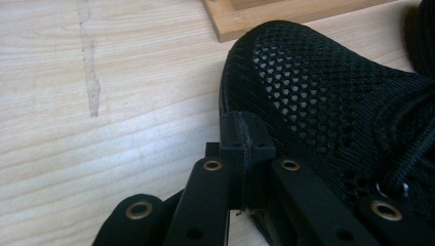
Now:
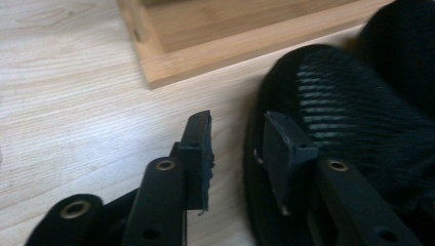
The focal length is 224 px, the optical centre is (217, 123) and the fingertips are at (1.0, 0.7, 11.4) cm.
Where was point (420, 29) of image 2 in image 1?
out of view
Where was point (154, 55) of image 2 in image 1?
[225, 12]
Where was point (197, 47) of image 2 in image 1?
[263, 7]
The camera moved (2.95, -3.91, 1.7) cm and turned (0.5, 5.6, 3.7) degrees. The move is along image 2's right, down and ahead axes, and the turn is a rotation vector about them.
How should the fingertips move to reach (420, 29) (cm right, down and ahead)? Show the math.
Same point in image 1: out of view, so can't triangulate
Estimated depth ~ 13.7 cm
Right of the camera = (x - centre x) * depth / focal length = (420 - 217) * 13.7 / 224 = 12.4 cm
Down from the camera = (y - centre y) * depth / focal length = (29 - 123) * 13.7 / 224 = -5.7 cm
From the fingertips = (right, down, depth) - fingertips = (12.4, -5.7, 13.7) - (1.0, 0.7, 11.4) = (11.4, -6.4, 2.3) cm
Between the fingers? no
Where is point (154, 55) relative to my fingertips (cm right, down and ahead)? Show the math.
Same point in image 1: (225, 12)
Lens distortion: small
Corrected for the turn = (225, 12) rotated by (-0.5, -5.6, -3.7) degrees = (196, 15)
Shift in x = 196 - 154 = 42 px
Pixels from centre = 196 - 217 = -21 px
Depth = (focal length * move right - pixels from centre * move ahead) / shift = (224 * 2.95 - (-21) * 1.7) / 42 = (660.8 - (-35.7)) / 42 = 696.5 / 42 = 16.6 cm
Right of the camera = (x - centre x) * depth / focal length = (154 - 217) * 16.6 / 224 = -4.7 cm
Down from the camera = (y - centre y) * depth / focal length = (55 - 123) * 16.6 / 224 = -5.0 cm
From the fingertips = (right, down, depth) - fingertips = (-4.7, -5.0, 16.6) - (1.0, 0.7, 11.4) = (-5.7, -5.7, 5.2) cm
Between the fingers? no
